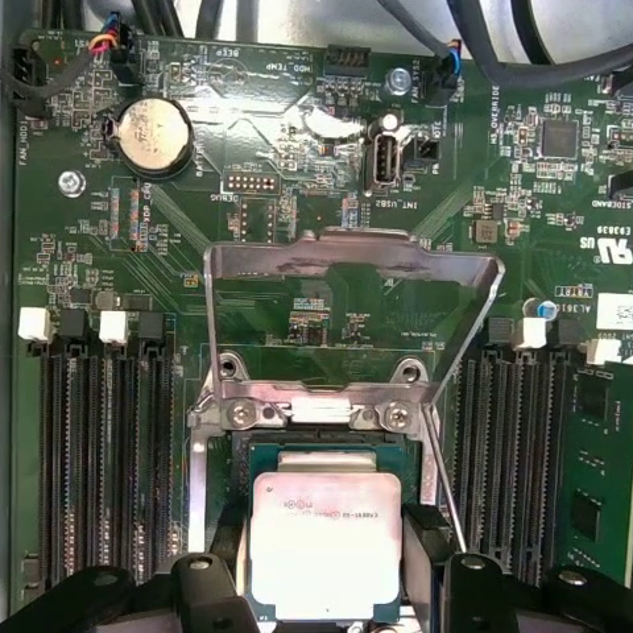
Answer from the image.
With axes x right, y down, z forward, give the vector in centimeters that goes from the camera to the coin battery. (-4.0, -5.4, 14.9)
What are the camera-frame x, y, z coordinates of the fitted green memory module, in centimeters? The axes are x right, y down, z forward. (8.7, 3.9, 14.7)
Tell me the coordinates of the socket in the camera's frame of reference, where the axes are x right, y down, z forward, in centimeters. (0.1, 3.4, 15.6)
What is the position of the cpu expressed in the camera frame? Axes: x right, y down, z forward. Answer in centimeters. (0.9, 5.9, 14.9)
